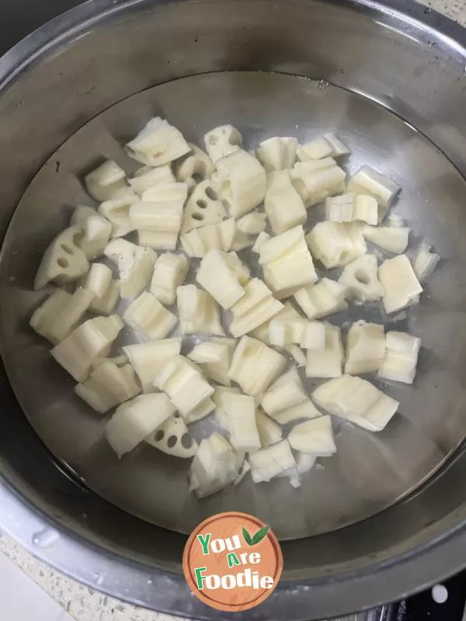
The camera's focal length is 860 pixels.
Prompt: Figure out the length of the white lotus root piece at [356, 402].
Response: 3.9cm

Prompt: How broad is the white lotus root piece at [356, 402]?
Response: 2.1cm

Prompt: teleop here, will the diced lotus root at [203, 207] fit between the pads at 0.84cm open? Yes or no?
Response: No

